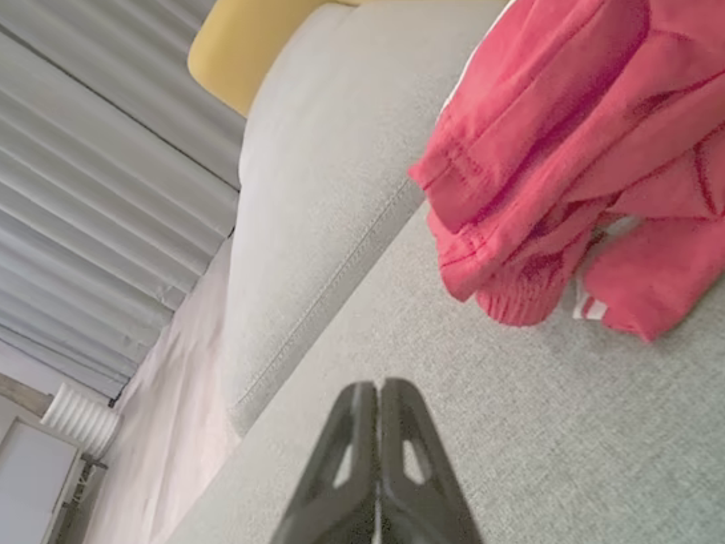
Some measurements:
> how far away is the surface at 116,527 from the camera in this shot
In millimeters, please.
Depth: 2365 mm.
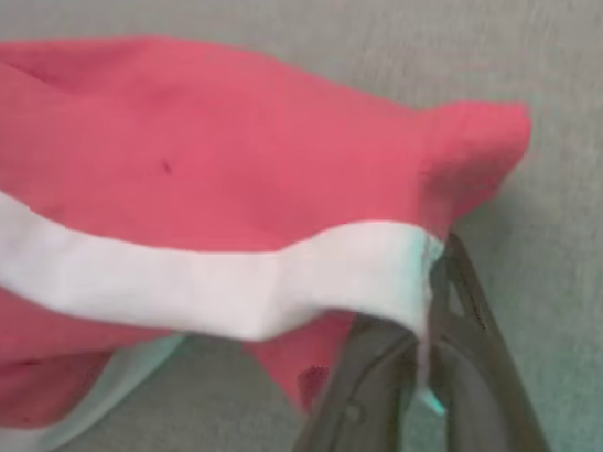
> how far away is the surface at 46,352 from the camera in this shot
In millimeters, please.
Depth: 145 mm.
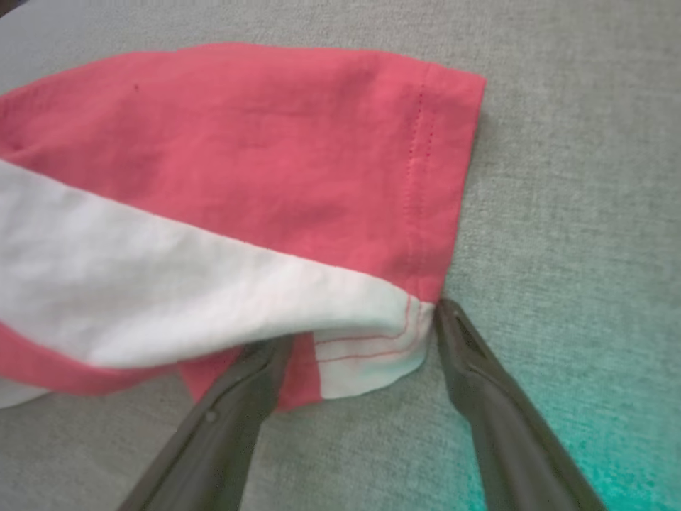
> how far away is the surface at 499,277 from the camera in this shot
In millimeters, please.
Depth: 94 mm.
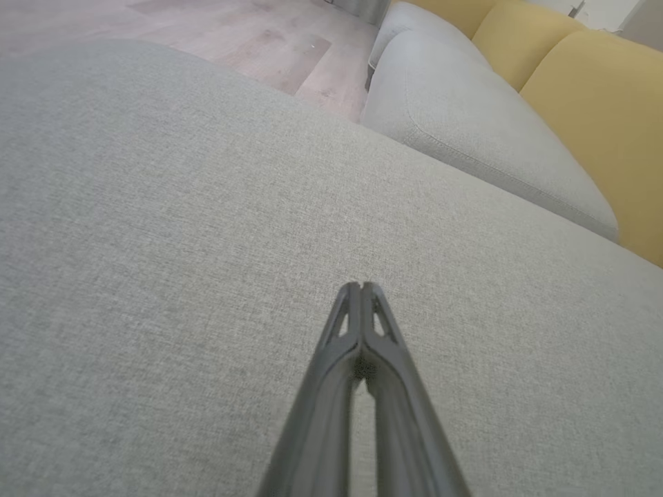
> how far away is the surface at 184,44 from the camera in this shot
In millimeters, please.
Depth: 1302 mm.
